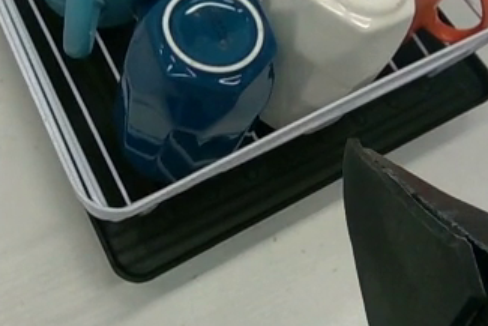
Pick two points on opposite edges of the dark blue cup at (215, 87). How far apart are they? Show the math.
Physical size: about 7.1 cm
Endpoints: (124, 67), (268, 99)
Size in the image = sqrt((268 - 124)^2 + (99 - 67)^2) = 148 px
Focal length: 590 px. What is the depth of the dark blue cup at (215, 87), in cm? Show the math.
Distance from the camera = focal length * physical size / size in the image = 590 * 7.1 / 148 = 28.3 cm
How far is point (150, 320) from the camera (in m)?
0.368
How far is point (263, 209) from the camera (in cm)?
37.4
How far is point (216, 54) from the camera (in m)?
0.262
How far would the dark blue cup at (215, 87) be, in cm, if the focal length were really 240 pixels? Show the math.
Distance from the camera = focal length * physical size / size in the image = 240 * 7.1 / 148 = 11.5 cm
